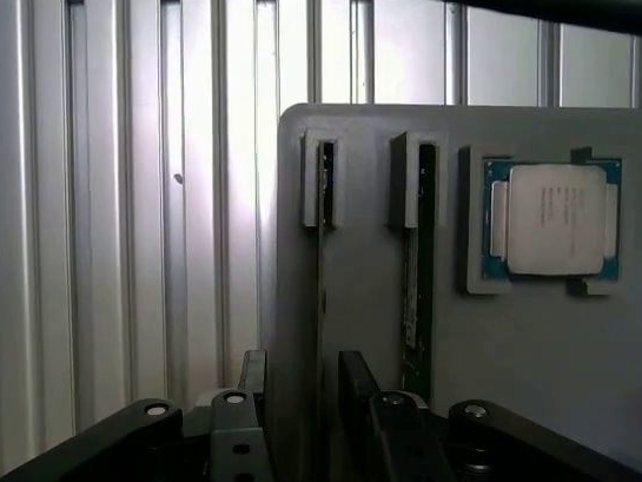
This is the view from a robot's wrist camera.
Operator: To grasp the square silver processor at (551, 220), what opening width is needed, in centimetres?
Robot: 3.9 cm
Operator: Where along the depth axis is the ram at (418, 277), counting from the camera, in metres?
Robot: 0.174 m
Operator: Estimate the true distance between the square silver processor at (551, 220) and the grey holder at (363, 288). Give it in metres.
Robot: 0.076 m
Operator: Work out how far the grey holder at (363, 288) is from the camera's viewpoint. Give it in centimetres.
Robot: 18.9 cm
